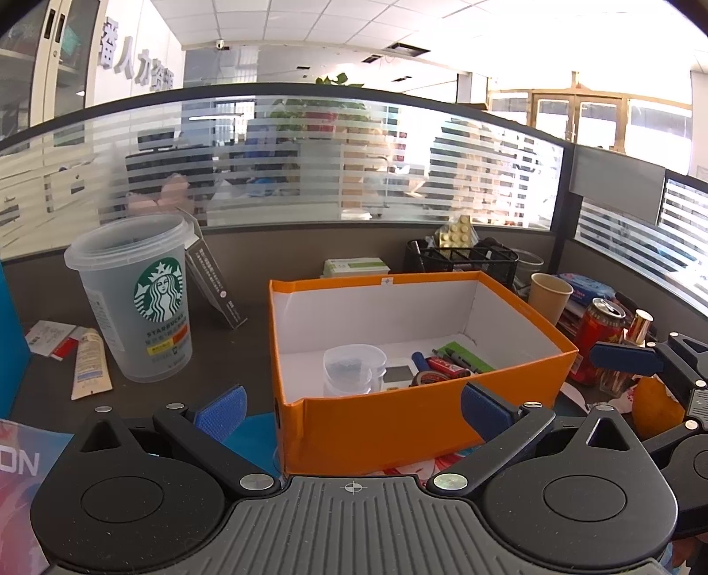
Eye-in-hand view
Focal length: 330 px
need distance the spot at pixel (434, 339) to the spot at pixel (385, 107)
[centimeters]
Around 36.7cm, point to point.
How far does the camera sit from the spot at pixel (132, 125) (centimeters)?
The depth is 35.0cm.
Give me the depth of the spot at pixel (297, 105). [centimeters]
Maybe 41.6cm.
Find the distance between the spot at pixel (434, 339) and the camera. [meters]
Around 0.470m.
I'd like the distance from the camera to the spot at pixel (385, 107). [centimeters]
Looks like 45.1cm.
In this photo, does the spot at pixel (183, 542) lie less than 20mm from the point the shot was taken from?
no
